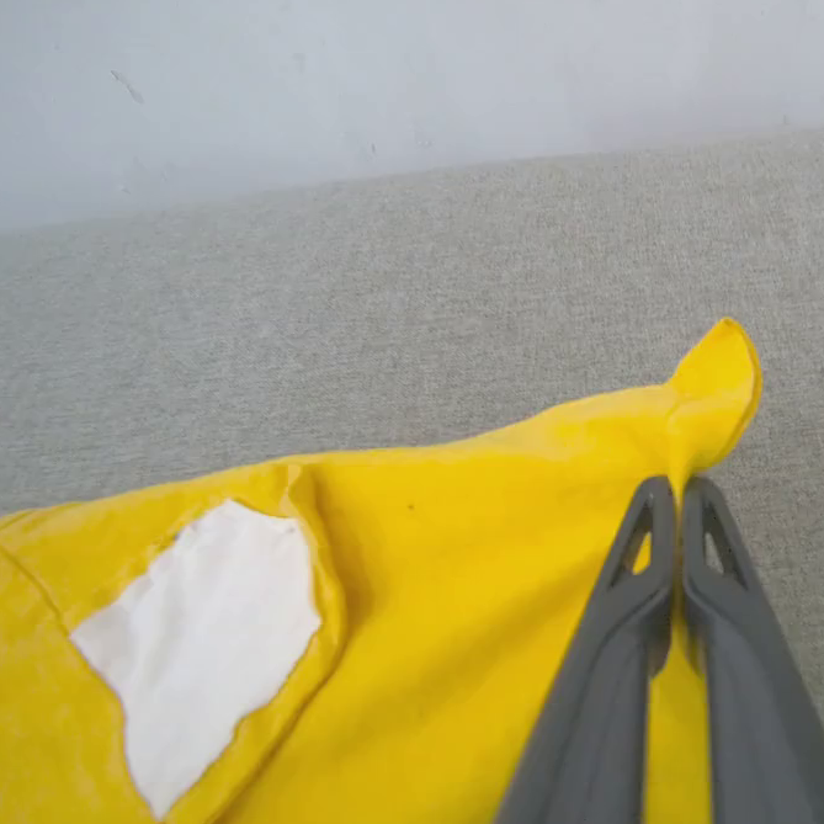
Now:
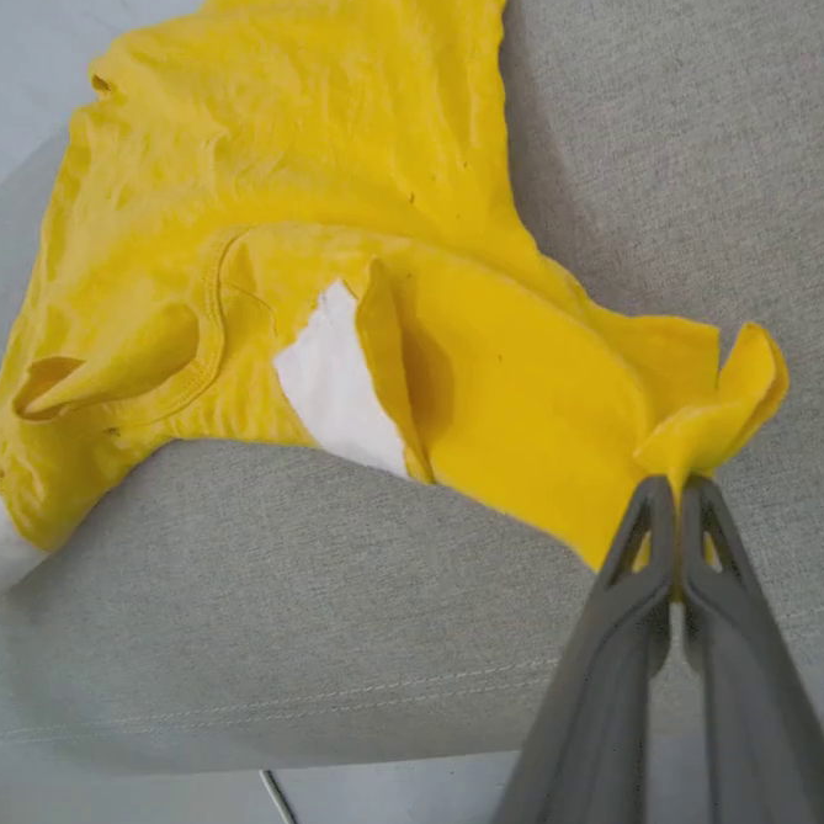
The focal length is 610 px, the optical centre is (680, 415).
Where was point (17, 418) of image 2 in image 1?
out of view
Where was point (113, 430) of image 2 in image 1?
out of view
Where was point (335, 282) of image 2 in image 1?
moved
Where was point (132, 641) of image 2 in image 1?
out of view
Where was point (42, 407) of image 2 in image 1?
out of view
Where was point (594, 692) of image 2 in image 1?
on the gripper
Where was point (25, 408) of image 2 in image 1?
out of view
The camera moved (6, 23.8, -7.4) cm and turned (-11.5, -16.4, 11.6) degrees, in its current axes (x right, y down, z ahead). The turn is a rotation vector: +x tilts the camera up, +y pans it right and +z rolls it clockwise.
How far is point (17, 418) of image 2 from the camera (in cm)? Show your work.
Match in image 1: out of view, so can't triangulate
Depth ≈ 23.2 cm
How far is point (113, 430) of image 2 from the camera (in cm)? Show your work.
Match in image 1: out of view, so can't triangulate
Depth ≈ 25.1 cm
